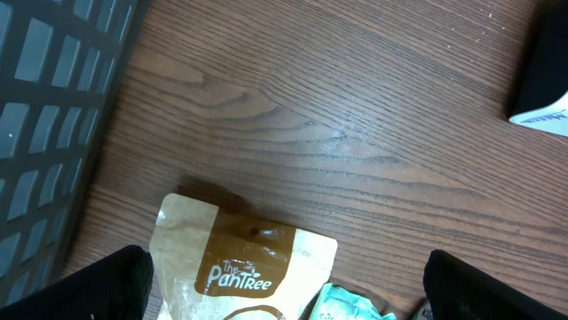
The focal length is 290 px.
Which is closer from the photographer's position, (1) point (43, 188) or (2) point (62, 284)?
(2) point (62, 284)

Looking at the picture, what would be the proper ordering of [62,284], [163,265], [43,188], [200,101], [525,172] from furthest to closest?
1. [525,172]
2. [200,101]
3. [163,265]
4. [43,188]
5. [62,284]

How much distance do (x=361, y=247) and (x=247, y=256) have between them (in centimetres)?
10.8

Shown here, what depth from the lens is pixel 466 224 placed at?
27.1cm

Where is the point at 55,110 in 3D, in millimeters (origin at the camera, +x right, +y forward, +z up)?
(-121, 150, 26)

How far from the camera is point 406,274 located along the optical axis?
0.272m

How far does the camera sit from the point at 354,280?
270 mm

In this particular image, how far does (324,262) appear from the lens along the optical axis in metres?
0.256

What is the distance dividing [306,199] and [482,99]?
18.4cm

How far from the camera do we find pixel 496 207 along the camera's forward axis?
0.889ft

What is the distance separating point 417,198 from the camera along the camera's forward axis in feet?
0.870

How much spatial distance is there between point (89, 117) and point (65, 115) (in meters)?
0.028

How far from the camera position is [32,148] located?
0.143 meters

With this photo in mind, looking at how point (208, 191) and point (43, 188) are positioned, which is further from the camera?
point (208, 191)

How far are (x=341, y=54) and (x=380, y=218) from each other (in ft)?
0.493

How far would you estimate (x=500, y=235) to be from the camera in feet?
0.899

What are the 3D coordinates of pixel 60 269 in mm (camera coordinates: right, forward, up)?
(-192, 244, -93)

